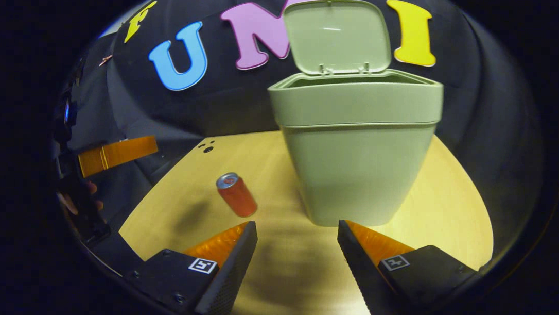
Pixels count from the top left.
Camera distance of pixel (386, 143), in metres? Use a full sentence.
The range from the camera to pixel (386, 143) is 0.149 metres.
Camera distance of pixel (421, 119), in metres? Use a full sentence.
The range from the camera to pixel (421, 119) is 0.119 metres.
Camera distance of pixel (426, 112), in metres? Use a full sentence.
The range from the camera to pixel (426, 112) is 0.113 metres.
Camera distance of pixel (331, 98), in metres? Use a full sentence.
The range from the camera to pixel (331, 98) is 0.137 metres.
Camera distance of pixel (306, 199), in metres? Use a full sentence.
The range from the camera to pixel (306, 199) is 0.258 metres.
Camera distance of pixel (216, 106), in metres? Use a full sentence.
The range from the camera to pixel (216, 106) is 0.649 metres.
